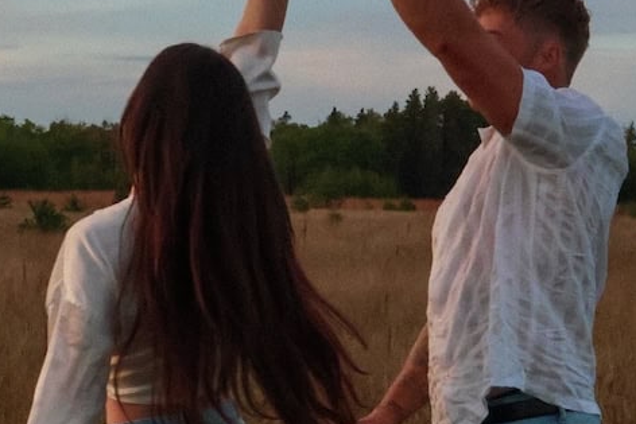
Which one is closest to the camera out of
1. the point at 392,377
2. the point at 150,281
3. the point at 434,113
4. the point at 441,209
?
the point at 150,281

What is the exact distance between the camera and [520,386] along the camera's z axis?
7.30 feet

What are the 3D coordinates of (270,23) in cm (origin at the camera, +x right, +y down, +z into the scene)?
(-10, -38, 262)

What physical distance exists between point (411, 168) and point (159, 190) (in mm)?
45052

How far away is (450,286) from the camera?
236 centimetres

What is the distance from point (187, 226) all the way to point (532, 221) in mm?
598

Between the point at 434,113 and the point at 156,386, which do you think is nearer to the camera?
the point at 156,386

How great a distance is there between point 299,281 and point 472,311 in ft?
1.01

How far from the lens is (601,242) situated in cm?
239

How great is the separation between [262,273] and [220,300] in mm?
97

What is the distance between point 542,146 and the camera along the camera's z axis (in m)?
2.20

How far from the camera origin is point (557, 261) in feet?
7.48

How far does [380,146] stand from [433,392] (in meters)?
46.8

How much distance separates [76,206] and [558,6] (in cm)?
2629

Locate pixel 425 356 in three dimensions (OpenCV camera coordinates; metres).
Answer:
(0.22, 0.29, 2.67)

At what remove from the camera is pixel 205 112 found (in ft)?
7.00

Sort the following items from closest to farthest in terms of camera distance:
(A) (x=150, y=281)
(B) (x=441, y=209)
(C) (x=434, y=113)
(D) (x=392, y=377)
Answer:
(A) (x=150, y=281) < (B) (x=441, y=209) < (D) (x=392, y=377) < (C) (x=434, y=113)

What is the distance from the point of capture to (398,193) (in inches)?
1808

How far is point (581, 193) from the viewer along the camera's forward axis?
7.49ft

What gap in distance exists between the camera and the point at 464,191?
2.39 metres

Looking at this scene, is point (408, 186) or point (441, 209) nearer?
point (441, 209)

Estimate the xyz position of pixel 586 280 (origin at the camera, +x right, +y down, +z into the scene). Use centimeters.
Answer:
(47, 12, 233)

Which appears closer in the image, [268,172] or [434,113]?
[268,172]
